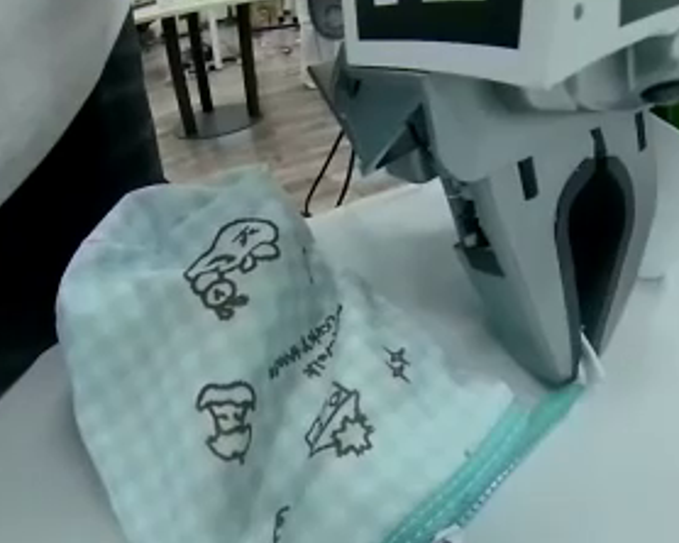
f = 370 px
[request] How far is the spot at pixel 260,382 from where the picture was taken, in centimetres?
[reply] It's 11.1 cm away.
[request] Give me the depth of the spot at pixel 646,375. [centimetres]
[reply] Roughly 14.2 cm.
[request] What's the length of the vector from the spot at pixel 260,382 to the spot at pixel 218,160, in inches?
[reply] It comes to 77.8 in.
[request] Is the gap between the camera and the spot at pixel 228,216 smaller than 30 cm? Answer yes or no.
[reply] yes
